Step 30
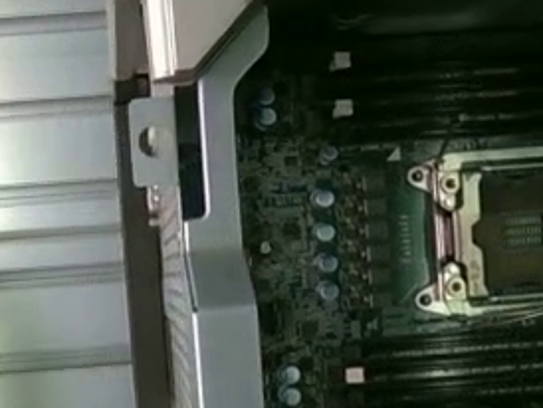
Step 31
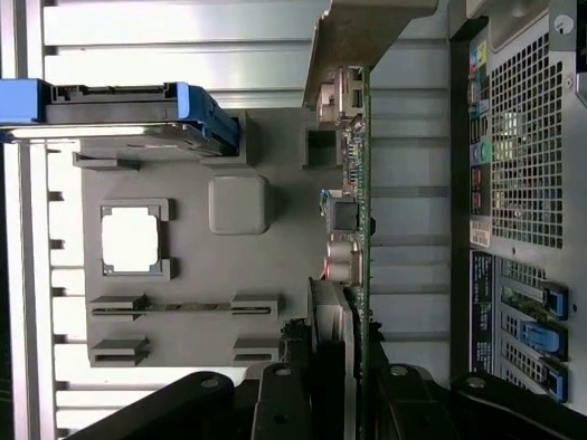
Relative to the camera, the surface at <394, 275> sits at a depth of 35.8 cm.
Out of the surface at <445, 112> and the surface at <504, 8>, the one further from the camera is the surface at <445, 112>.
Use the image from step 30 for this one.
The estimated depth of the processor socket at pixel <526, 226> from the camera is 37.7 cm.
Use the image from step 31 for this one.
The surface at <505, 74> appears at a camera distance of 27.2 cm.
